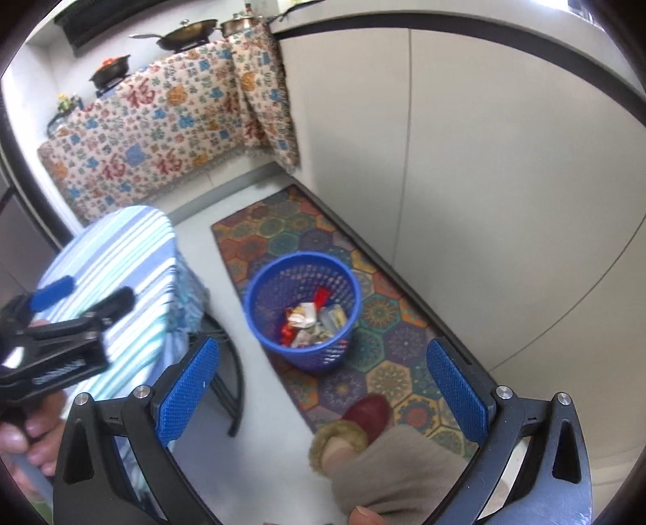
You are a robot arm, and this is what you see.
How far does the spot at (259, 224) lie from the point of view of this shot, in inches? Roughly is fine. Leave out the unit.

42

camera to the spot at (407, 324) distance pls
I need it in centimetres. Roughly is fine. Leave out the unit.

70

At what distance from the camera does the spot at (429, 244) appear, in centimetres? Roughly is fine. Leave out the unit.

47

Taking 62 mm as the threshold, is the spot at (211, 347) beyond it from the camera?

Yes.

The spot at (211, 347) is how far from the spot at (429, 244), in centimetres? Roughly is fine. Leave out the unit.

47

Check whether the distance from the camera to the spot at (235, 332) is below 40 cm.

No.

